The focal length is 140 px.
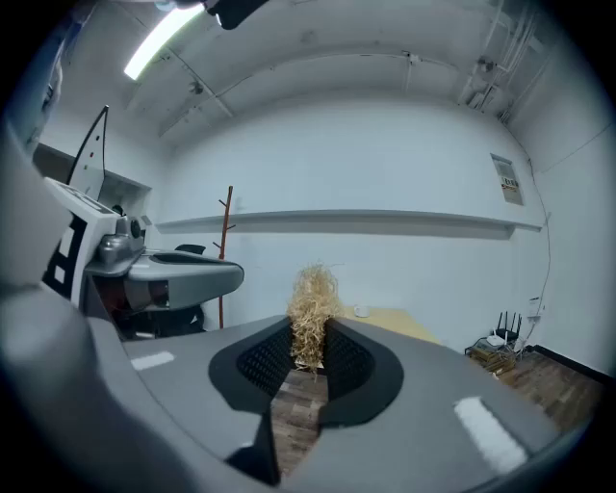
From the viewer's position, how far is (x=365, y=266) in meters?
1.09

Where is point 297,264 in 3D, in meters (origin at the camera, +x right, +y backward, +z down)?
(-0.105, -1.227, 0.161)

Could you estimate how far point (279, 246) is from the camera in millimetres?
1284

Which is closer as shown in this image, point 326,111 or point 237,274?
point 237,274

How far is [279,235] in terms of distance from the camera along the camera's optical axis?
4.253 feet

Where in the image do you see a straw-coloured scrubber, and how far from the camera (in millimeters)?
[310, 313], 79 millimeters

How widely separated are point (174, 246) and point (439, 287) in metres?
3.19

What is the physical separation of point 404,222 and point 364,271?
1.692 ft

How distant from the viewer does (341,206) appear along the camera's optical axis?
1.04 metres

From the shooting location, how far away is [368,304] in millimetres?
1057

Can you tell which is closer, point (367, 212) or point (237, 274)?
point (237, 274)

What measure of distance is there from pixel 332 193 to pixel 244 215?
0.82 m

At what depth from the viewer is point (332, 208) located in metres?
1.05

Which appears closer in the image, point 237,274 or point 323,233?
point 237,274

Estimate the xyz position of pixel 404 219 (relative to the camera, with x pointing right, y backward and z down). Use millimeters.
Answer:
(770, -1051, -215)

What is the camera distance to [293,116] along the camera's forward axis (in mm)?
1267

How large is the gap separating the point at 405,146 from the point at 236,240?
181.7 cm

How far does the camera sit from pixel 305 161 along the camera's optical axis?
1.15m
